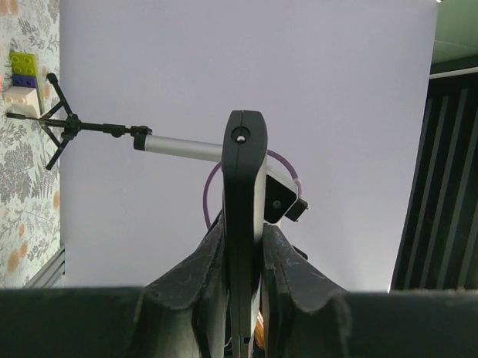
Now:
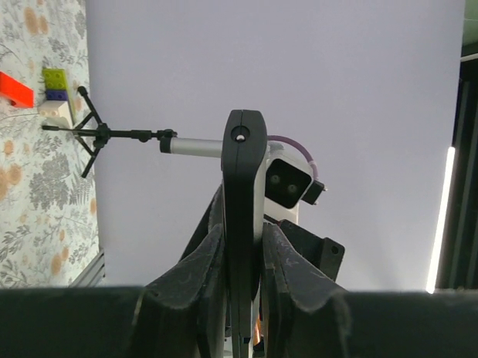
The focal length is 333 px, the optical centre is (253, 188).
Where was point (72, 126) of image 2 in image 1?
[39, 115]
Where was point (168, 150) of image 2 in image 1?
[142, 147]
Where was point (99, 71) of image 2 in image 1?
[71, 59]
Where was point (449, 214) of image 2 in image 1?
[407, 222]
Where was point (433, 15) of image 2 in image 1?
[407, 35]
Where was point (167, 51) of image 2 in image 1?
[145, 44]
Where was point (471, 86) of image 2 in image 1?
[434, 103]
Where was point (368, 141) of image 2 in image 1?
[340, 151]
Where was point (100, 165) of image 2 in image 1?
[68, 158]
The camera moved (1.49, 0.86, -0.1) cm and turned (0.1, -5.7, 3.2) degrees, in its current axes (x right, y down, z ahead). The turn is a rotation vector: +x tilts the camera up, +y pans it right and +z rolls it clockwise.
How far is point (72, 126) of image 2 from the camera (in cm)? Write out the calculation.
Same point in image 1: (39, 115)
Lens distortion: small
With the camera's turn undone = (39, 115) rotated by (-0.1, 5.7, -3.2) degrees = (80, 130)
Parallax in x = 80 - 72 = 8 px, too small to triangulate
Depth by eye ~ 58.7 cm
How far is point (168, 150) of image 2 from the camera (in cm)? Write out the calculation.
Same point in image 1: (142, 147)
Lens distortion: small
With the camera's turn undone = (142, 147) rotated by (-0.1, 5.7, -3.2) degrees = (176, 154)
Parallax in x = 176 - 168 = 8 px, too small to triangulate
Depth by eye ~ 62.2 cm
